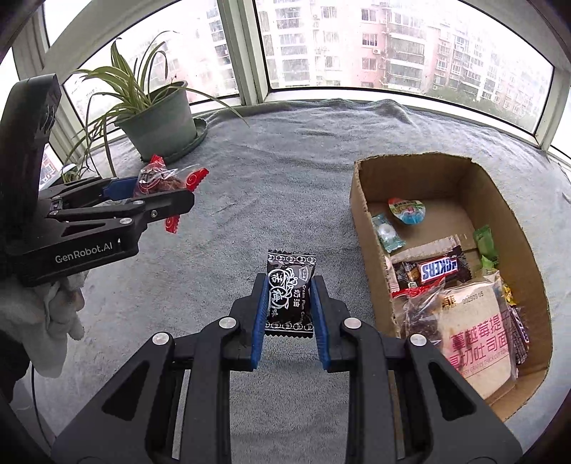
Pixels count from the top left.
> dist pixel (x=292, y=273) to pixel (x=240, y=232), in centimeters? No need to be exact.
They're about 13cm apart.
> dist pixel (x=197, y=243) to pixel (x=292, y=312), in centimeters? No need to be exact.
They're about 17cm apart.
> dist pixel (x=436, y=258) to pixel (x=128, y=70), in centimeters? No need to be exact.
They're about 50cm apart.
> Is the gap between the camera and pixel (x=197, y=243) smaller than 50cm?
Yes.
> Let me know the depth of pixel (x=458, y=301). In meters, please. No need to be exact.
Approximately 0.12m.
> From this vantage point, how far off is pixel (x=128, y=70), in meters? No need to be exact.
It's about 0.22m away.
